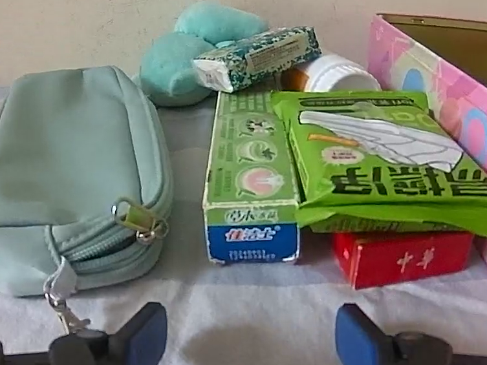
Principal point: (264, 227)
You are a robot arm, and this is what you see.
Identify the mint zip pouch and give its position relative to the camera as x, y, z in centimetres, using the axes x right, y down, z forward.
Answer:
-9.5, -1.5, 24.1
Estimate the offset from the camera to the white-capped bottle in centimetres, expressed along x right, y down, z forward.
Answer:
5.7, -8.3, 30.3
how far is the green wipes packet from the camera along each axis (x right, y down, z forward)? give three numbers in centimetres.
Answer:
5.4, -1.6, 18.7
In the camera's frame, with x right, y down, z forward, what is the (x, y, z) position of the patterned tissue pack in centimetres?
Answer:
0.9, -9.5, 30.2
